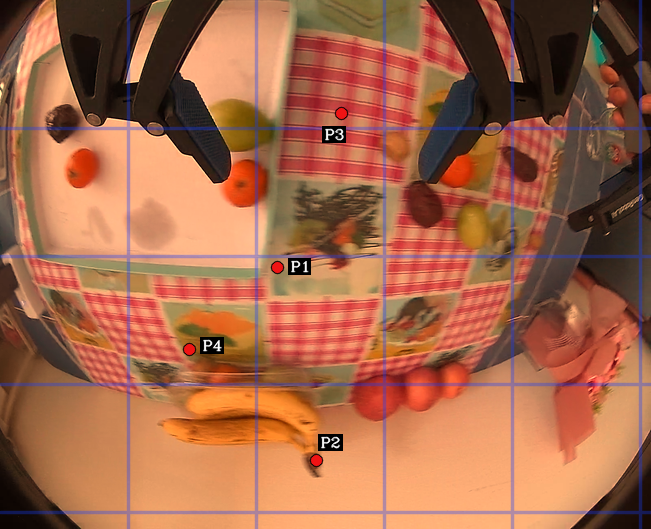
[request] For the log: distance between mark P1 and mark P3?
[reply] 5.9 inches
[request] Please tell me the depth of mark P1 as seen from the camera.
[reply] 9.1 inches
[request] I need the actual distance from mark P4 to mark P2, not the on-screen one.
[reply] 8.2 inches
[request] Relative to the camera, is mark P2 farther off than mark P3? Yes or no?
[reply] yes
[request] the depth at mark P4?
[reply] 10.2 inches
